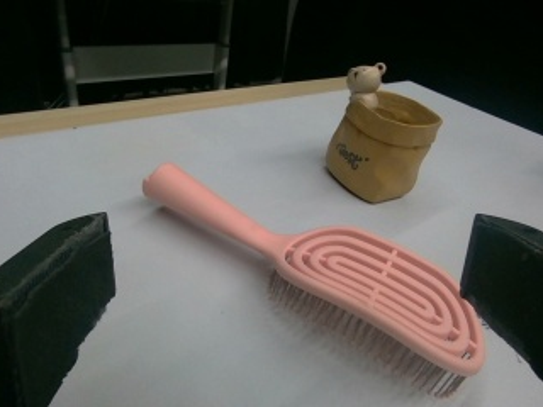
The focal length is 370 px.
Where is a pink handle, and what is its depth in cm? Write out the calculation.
Location: (170, 185)
Endpoints: (150, 175), (275, 241)
Size in pixels = sqrt((275 - 150)^2 + (241 - 175)^2) = 141 px
Real size ≈ 9.6 cm
Depth = focal length * real size / size in pixels = 370 * 9.6 / 141 = 25.2 cm
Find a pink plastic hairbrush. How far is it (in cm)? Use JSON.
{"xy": [392, 304], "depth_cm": 19.0}
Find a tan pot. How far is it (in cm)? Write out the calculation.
Location: (382, 139)
Endpoints: (338, 125), (419, 164)
Size in pixels = sqrt((419 - 338)^2 + (164 - 125)^2) = 90 px
Real size ≈ 7.7 cm
Depth = focal length * real size / size in pixels = 370 * 7.7 / 90 = 31.7 cm
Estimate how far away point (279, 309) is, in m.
0.22
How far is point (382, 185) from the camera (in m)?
0.32
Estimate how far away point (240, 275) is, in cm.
23.9
